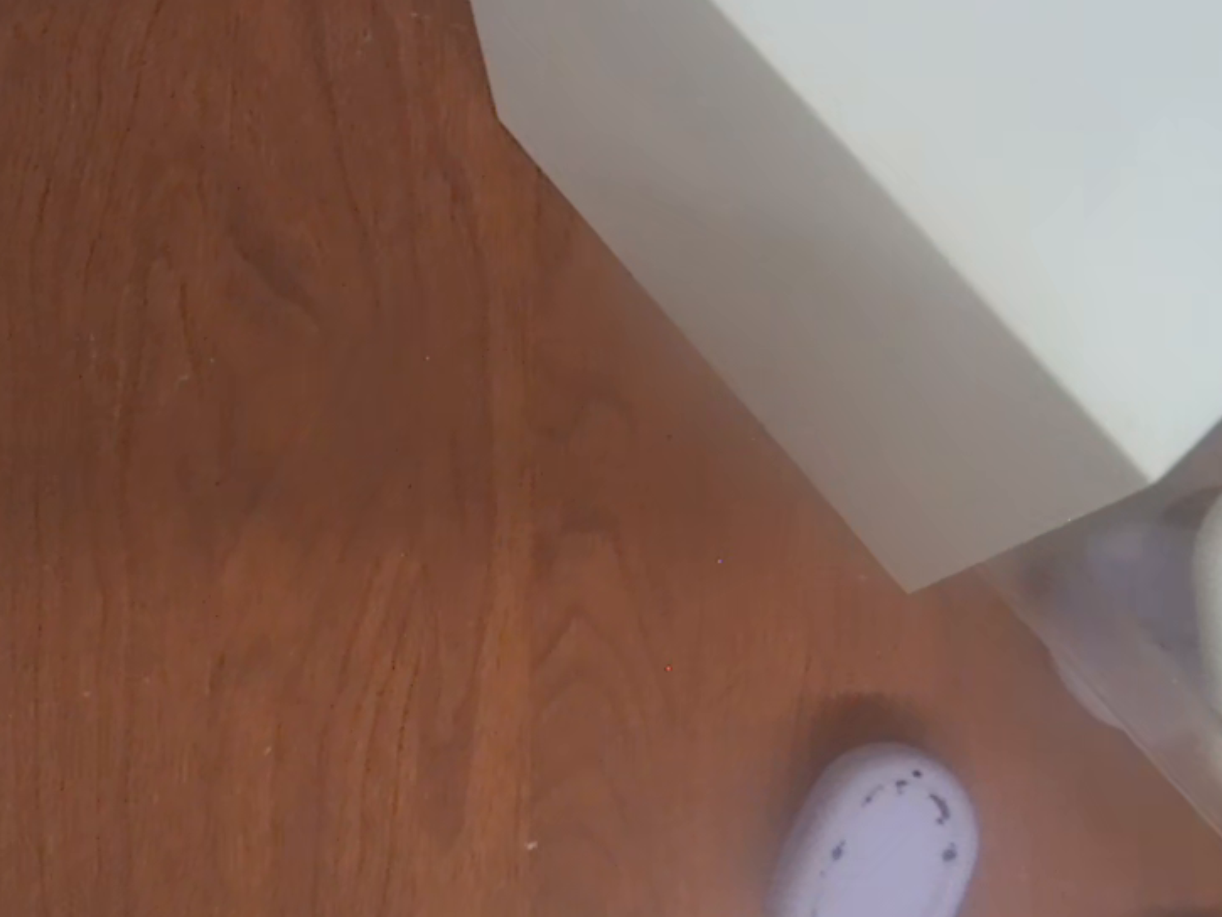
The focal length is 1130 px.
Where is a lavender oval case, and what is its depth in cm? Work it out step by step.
Position in the image: (882, 843)
Edges: (787, 841), (957, 906)
Apparent size = sqrt((957 - 787)^2 + (906 - 841)^2) = 182 px
Physical size ≈ 4.1 cm
Depth = focal length * physical size / apparent size = 1130 * 4.1 / 182 = 25.5 cm
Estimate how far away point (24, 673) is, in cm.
29.8
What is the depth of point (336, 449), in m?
0.305
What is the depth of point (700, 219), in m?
0.234
